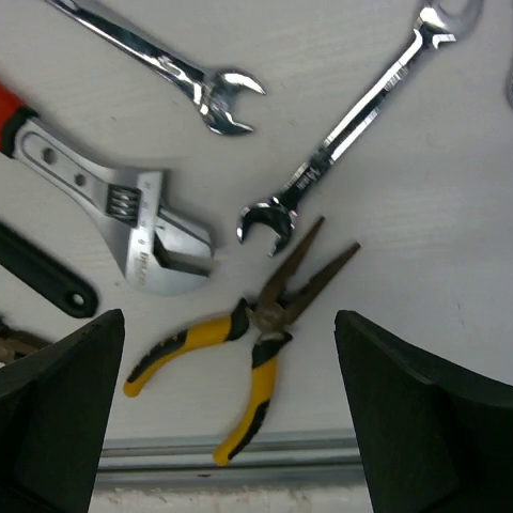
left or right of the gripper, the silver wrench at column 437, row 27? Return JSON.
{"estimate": "right"}
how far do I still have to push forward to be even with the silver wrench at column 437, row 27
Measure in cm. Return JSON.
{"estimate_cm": 11.2}
